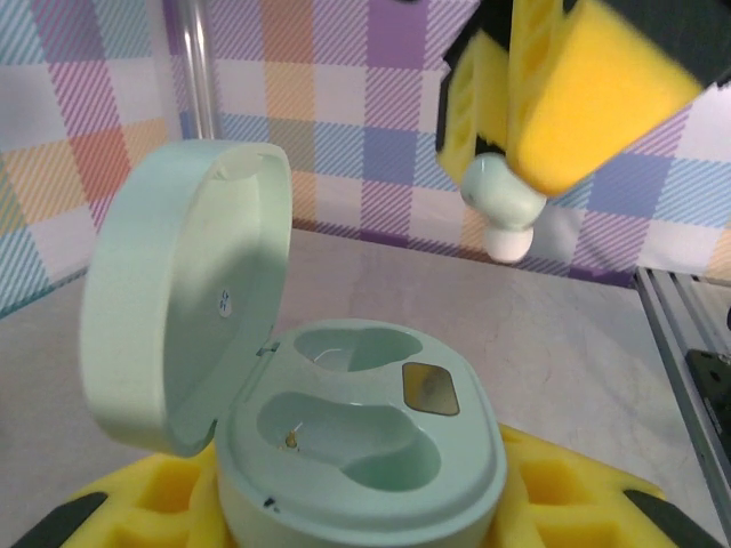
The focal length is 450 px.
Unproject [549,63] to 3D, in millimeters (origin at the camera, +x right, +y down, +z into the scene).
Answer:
(42, -46, 97)

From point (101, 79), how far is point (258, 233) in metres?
0.666

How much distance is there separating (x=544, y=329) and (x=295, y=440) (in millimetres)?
510

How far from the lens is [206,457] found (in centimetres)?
7.0

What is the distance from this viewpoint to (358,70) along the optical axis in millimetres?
685

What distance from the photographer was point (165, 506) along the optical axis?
6.9 centimetres

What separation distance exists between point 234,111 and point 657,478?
77.3 cm

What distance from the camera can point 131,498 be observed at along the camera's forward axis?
6.0 centimetres

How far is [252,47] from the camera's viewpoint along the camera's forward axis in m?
0.723

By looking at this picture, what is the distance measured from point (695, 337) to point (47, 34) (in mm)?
841

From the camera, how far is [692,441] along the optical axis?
0.384 meters

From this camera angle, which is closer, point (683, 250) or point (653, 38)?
point (653, 38)

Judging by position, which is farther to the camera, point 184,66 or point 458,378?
point 184,66

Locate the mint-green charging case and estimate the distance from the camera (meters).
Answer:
[360, 457], 0.063 meters

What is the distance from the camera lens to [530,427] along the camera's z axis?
0.388 metres

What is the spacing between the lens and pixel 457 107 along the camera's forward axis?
0.141 metres

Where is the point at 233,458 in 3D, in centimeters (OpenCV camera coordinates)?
(-1.6, 2.3, 5.7)

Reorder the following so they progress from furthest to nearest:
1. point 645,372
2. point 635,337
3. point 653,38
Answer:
point 635,337
point 645,372
point 653,38
